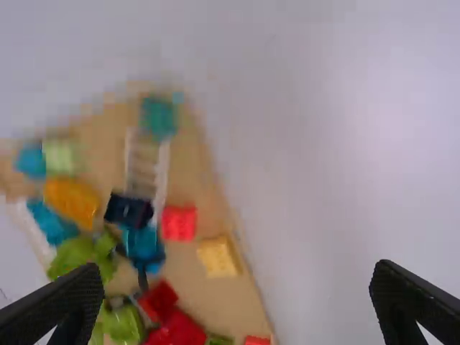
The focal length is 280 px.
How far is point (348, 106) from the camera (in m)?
0.236
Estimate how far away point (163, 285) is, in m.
0.340
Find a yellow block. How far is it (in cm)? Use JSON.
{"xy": [216, 254], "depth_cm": 29.9}
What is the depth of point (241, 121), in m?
0.262
